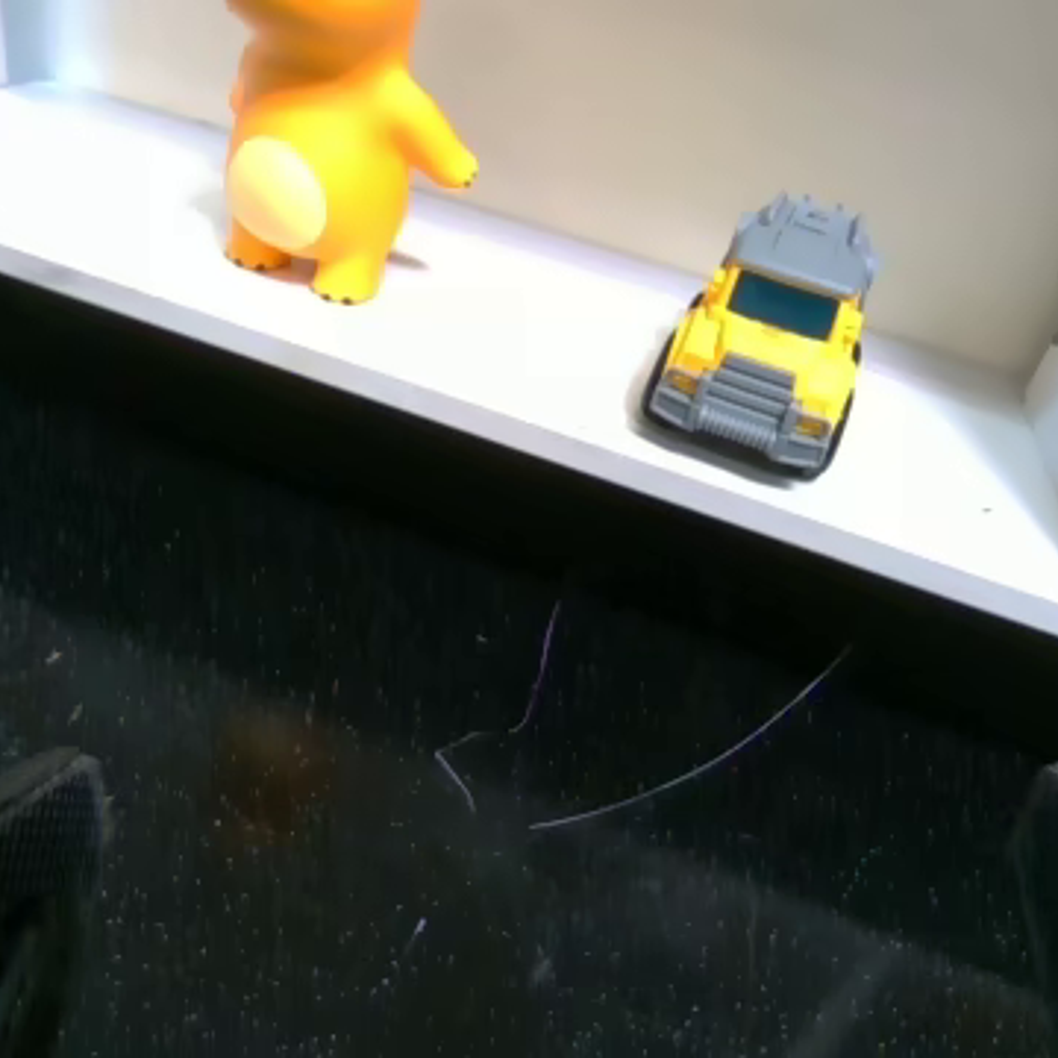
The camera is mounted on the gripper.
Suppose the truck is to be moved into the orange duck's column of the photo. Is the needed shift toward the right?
No.
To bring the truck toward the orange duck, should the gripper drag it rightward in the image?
No.
